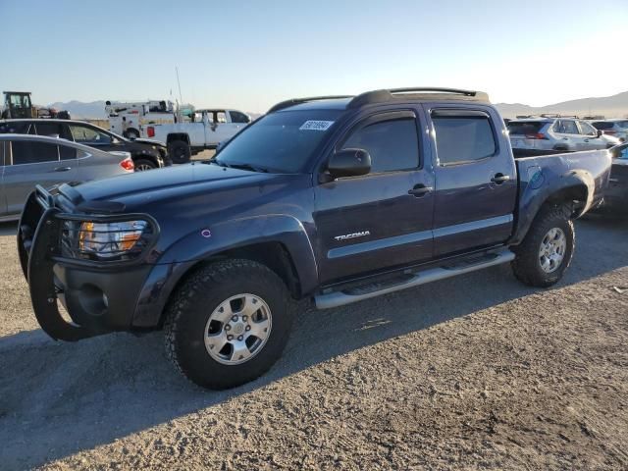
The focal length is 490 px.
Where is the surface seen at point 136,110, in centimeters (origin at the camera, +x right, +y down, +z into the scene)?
(-1003, -708, 2788)

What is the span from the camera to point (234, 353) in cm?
324

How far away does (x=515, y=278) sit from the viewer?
5402 mm

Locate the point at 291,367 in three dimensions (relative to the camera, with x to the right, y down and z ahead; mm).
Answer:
(-162, 968, 3611)

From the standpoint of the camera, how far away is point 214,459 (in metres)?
2.63

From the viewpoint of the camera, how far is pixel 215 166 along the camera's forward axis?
4129mm

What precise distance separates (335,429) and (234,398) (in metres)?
0.73

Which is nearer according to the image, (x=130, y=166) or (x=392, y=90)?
(x=392, y=90)

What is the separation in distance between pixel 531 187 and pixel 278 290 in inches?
116

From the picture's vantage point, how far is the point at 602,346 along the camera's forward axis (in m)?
3.90

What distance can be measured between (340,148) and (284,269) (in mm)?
993

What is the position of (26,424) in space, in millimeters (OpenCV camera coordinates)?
(-1712, 1127, 2938)

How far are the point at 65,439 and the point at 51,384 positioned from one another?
70 cm

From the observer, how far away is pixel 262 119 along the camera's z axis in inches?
186

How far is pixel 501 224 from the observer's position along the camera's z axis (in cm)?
470

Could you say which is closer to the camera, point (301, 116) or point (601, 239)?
point (301, 116)

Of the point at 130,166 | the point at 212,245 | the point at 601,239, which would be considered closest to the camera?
the point at 212,245

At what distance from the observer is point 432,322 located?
4383mm

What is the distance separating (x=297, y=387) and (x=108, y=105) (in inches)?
1183

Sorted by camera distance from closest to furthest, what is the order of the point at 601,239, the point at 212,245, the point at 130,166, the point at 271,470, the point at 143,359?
the point at 271,470
the point at 212,245
the point at 143,359
the point at 601,239
the point at 130,166

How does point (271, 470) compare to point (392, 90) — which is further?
point (392, 90)

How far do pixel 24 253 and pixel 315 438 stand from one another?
2591 millimetres

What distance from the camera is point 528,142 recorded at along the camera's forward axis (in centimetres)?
1459
